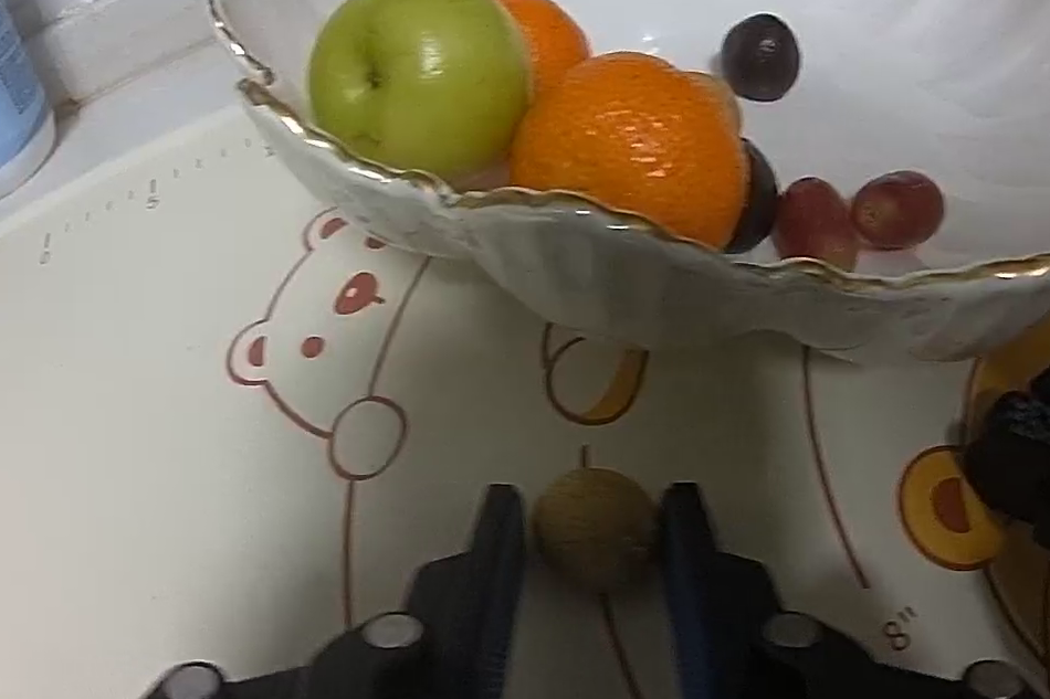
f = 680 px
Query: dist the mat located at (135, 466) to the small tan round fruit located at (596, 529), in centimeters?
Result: Approx. 11.5 cm
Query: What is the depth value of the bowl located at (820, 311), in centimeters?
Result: Approx. 9.3 cm
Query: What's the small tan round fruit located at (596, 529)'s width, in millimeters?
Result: Approx. 23 mm
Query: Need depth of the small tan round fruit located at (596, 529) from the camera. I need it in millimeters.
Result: Approx. 111 mm
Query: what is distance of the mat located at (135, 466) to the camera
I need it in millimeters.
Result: Approx. 136 mm
